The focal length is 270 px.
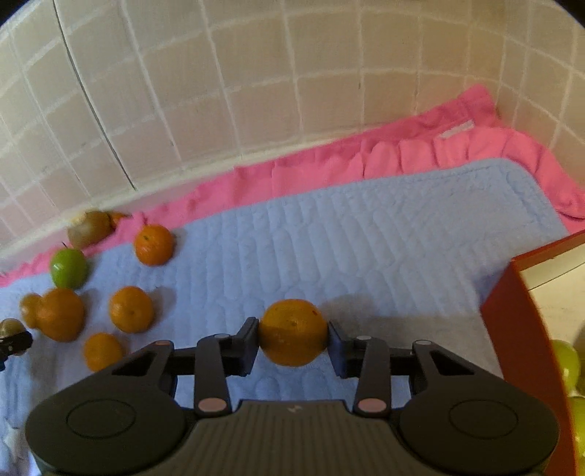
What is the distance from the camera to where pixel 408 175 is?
27.2 centimetres

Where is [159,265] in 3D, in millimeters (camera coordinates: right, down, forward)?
(-133, 5, 246)

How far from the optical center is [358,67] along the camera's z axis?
0.241 metres

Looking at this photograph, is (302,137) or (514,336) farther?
(302,137)

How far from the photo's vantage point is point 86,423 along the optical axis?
3.9cm

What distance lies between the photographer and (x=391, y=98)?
27.3cm

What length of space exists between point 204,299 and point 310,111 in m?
0.229

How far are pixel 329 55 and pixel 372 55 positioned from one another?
0.157 feet

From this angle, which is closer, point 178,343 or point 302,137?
point 178,343

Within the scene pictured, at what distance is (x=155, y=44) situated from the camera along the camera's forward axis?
0.184m

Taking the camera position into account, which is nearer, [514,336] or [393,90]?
[514,336]

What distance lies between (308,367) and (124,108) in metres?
0.317

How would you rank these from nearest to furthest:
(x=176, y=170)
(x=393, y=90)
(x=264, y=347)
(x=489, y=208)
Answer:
1. (x=264, y=347)
2. (x=489, y=208)
3. (x=393, y=90)
4. (x=176, y=170)

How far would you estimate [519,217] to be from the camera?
212 millimetres

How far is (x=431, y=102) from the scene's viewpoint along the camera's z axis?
0.910 feet

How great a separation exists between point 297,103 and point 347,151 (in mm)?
79

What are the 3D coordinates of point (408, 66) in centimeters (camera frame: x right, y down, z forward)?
(13.2, -22.4, 24.0)

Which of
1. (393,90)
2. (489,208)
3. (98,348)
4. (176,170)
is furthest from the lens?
(176,170)

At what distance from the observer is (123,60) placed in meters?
0.185

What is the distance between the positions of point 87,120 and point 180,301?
0.807ft

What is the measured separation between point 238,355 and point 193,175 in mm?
272

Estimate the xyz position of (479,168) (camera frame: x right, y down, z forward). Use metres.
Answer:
(0.218, -0.107, 0.257)

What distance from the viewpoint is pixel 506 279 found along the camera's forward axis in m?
0.139
